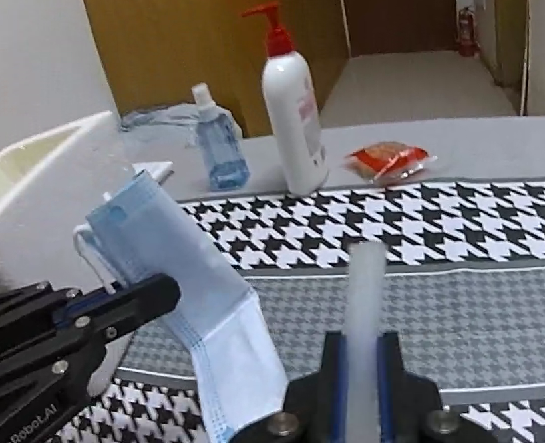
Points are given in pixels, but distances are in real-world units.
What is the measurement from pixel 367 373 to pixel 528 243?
0.251 m

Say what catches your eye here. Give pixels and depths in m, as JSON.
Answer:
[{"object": "thin translucent white sleeve", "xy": [366, 292], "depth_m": 0.121}]

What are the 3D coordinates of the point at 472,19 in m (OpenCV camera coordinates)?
(1.657, -1.817, 2.949)

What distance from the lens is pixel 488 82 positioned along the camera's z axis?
2.520 metres

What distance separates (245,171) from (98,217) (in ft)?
1.113

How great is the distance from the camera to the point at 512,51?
221.1 cm

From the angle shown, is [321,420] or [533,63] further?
[533,63]

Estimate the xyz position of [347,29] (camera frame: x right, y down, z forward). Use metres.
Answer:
(0.630, -1.824, 3.518)

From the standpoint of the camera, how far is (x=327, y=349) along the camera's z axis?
0.348ft

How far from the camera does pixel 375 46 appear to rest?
353.1 cm

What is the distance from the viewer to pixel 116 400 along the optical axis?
277mm

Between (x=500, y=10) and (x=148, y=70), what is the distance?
2.167m

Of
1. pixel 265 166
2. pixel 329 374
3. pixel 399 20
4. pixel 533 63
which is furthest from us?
pixel 399 20

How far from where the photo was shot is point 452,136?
455 millimetres

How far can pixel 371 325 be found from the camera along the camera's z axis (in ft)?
0.381

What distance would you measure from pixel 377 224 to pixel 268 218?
0.368 ft

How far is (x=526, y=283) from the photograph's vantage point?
0.254 meters

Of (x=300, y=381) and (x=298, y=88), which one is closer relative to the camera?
(x=300, y=381)
